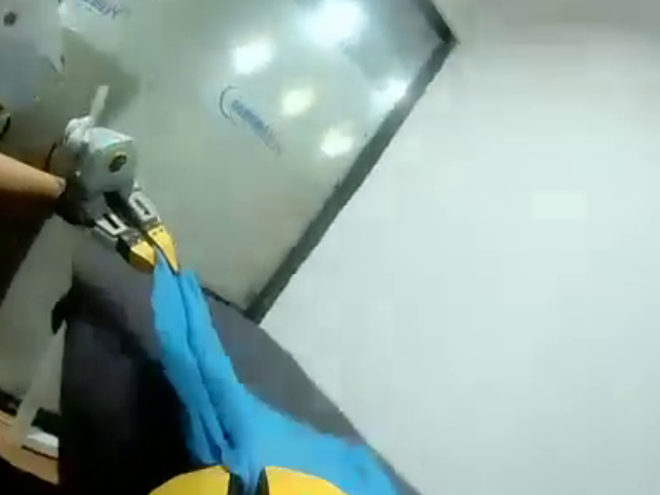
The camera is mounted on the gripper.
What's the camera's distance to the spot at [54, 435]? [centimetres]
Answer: 85.7 centimetres
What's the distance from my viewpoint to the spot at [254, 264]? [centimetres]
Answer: 127.2 centimetres
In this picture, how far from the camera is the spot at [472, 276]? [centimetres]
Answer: 88.7 centimetres
